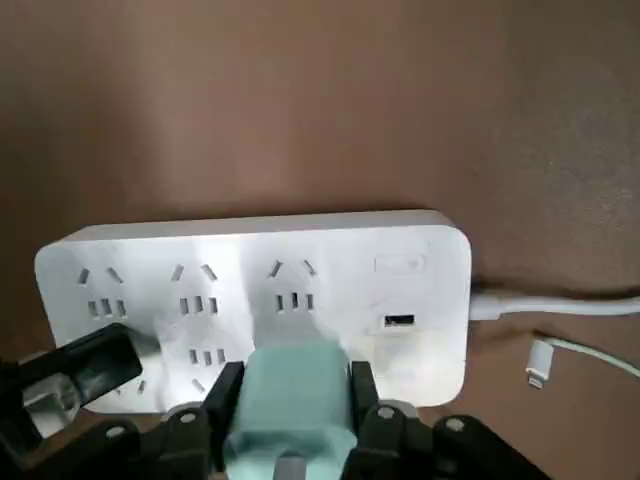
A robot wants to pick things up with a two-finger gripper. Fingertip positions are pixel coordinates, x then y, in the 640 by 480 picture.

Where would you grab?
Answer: [[498, 376], [558, 323]]

